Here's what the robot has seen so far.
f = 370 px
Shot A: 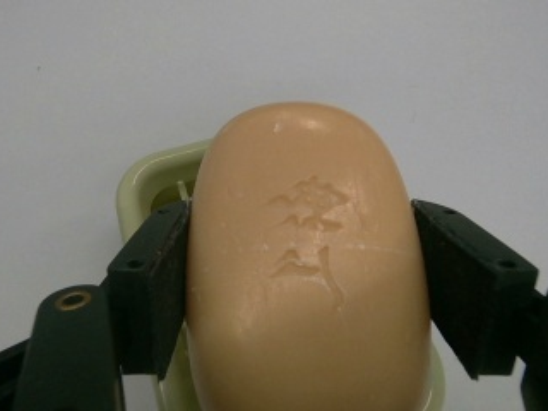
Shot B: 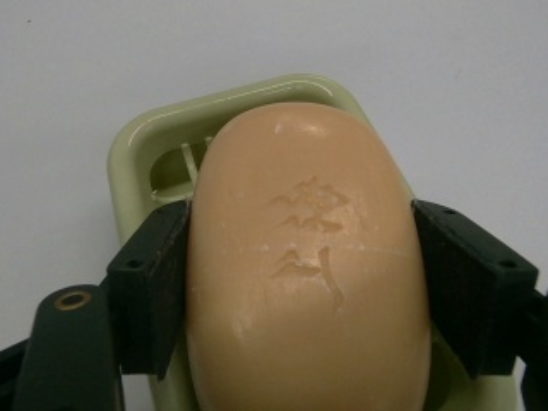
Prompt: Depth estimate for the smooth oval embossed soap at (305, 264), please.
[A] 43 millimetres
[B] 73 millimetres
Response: B

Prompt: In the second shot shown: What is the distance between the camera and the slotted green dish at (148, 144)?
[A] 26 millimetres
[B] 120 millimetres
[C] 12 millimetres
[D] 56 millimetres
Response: B

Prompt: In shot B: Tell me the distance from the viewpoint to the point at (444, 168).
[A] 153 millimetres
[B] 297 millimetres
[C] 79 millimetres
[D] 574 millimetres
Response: A

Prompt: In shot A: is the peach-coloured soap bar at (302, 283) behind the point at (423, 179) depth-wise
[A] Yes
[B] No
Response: B

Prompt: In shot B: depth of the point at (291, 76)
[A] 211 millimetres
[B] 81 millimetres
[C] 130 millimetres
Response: C

